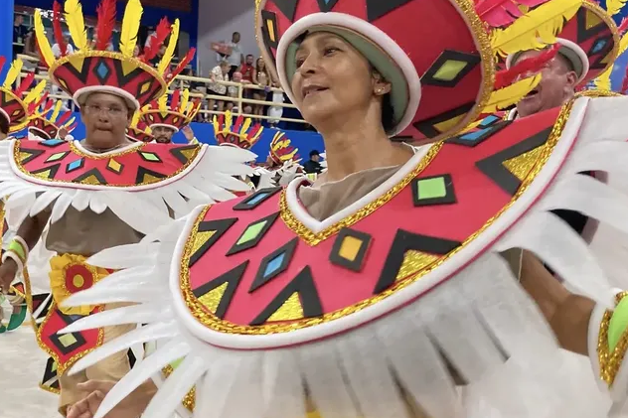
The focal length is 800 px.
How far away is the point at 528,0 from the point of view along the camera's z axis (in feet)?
4.67

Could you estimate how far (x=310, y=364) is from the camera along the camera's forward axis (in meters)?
1.17

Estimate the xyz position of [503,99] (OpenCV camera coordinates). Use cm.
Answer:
(35, -20, 151)

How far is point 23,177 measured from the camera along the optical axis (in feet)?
10.4

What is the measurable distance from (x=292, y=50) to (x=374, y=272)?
0.53 meters

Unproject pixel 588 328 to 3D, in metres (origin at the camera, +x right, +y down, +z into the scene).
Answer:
(0.42, 0.18, 1.25)

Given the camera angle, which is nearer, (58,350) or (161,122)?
(58,350)

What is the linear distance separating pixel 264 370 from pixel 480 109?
65cm

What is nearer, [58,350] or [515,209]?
[515,209]

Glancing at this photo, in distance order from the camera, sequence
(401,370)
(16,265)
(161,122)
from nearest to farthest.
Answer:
(401,370) → (16,265) → (161,122)

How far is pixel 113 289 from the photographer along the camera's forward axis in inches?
57.9

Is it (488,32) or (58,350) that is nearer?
(488,32)

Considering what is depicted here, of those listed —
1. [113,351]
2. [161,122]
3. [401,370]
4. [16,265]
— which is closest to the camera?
[401,370]

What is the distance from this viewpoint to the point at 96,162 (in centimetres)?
318

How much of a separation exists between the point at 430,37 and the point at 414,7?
0.06 metres

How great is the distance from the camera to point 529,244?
1.12 m

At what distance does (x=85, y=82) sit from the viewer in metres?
3.29

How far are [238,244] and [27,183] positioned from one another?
6.53ft

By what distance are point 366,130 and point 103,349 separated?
619 mm

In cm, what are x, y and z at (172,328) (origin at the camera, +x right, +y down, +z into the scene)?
(-24, 20, 135)

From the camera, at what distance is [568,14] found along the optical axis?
4.74 ft

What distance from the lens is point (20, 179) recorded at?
3.18 meters

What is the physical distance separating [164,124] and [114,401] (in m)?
5.46
